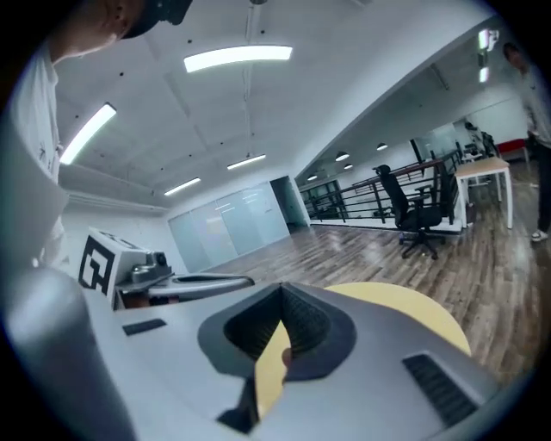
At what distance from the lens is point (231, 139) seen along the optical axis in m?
3.37

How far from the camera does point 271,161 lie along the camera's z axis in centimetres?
475.6

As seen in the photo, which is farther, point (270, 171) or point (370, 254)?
point (270, 171)

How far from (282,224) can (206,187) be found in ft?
10.43

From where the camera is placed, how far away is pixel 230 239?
4505 millimetres

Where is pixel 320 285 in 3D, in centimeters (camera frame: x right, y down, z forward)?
(54.0, 86.2, 151.6)

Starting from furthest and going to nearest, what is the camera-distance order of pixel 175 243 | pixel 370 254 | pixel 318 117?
1. pixel 175 243
2. pixel 318 117
3. pixel 370 254

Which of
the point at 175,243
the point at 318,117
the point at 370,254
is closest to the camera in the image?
the point at 370,254

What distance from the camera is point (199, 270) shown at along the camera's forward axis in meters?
4.23

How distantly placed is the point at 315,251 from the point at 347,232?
0.98 metres

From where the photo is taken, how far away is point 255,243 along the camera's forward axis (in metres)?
4.64

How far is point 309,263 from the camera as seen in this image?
7.316 feet

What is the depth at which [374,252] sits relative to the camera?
1629 millimetres

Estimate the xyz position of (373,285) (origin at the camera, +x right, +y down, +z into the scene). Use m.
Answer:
(0.340, 0.242, 0.377)

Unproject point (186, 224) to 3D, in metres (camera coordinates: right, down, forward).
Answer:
(-3.428, 0.233, 4.266)

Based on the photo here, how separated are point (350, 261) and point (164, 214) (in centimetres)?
603.0

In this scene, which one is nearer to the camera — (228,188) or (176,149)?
(176,149)

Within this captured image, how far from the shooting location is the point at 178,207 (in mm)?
4221

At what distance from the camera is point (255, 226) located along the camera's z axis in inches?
183.34

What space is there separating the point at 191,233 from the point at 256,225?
96.57 inches

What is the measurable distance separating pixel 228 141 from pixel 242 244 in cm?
343.0

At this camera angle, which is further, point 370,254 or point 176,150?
point 176,150

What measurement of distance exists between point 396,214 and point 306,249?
6.544ft
